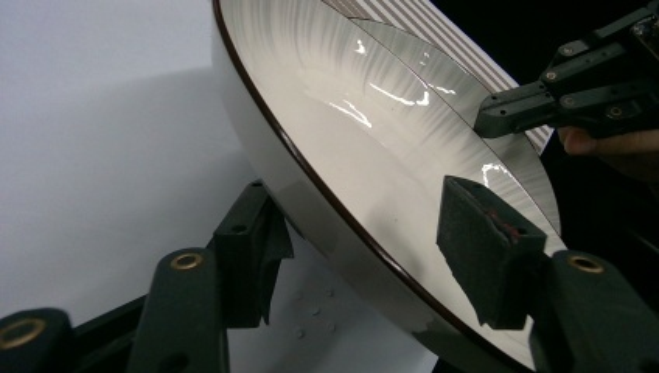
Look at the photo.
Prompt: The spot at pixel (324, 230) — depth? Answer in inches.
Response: 2.8 in

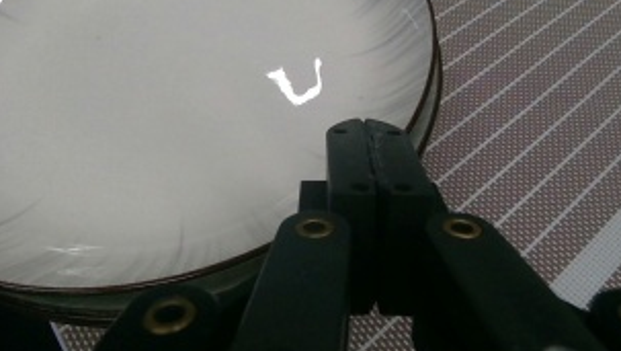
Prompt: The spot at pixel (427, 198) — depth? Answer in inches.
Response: 3.1 in

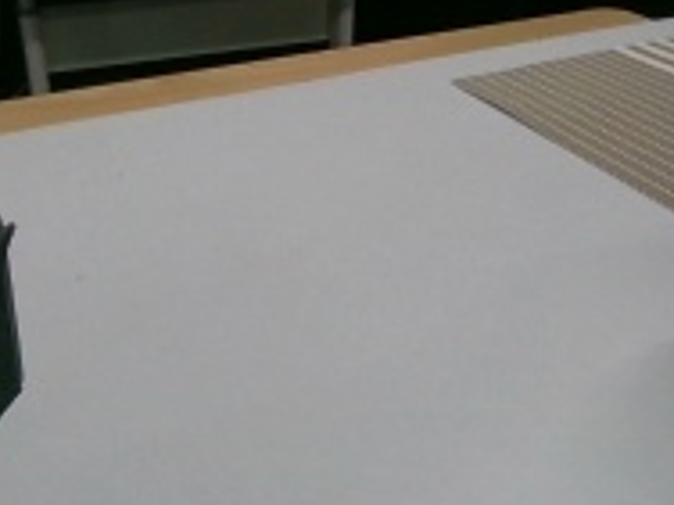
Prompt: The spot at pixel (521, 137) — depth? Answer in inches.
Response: 17.5 in

